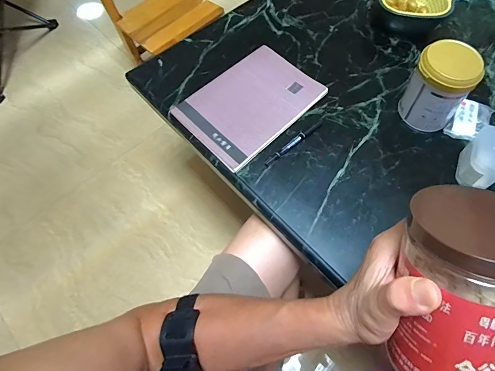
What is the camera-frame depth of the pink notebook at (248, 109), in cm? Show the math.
Edges: (201, 142), (292, 64)
True size across the line of sight ≈ 23.8 cm
Size in pixels = √((292 - 201)² + (142 - 64)²) = 120 px
Focal length ≈ 340 px
Distance = focal length · true size / size in pixels = 340 · 23.8 / 120 = 67.4 cm
